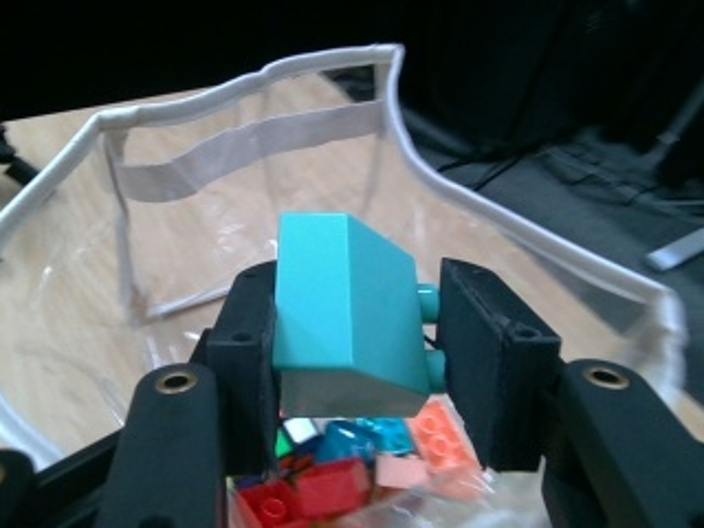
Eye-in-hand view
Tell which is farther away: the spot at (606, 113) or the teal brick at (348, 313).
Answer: spot at (606, 113)
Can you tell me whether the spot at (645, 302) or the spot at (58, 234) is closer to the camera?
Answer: spot at (645, 302)
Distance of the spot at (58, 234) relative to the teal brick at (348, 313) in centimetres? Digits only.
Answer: 42.1
